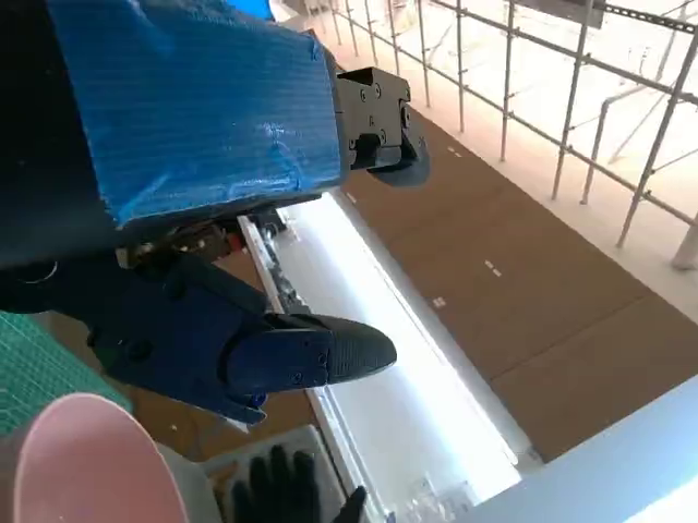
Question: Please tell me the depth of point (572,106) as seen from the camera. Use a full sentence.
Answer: The estimated depth of point (572,106) from the camera is 2.76 m.

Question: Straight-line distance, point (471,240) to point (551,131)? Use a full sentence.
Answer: The estimated distance from point (551,131) to point (471,240) is 1.45 m.

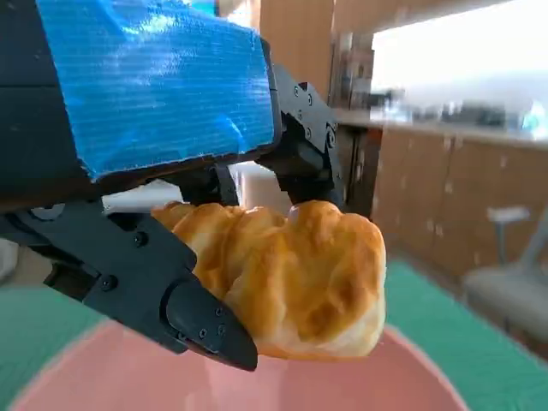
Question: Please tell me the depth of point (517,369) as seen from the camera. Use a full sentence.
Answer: The estimated depth of point (517,369) from the camera is 0.31 m.

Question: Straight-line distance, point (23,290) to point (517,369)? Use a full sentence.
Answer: The estimated distance from point (517,369) to point (23,290) is 0.52 m.

